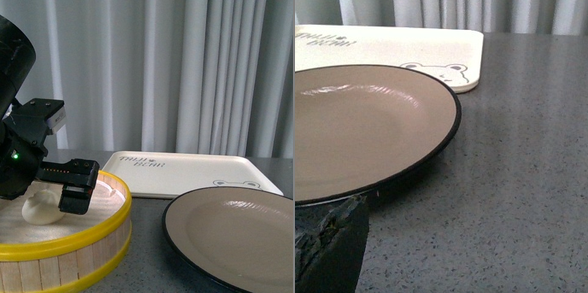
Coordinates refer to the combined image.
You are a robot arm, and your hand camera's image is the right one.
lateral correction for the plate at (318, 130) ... left
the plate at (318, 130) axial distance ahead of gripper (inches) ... 8.1
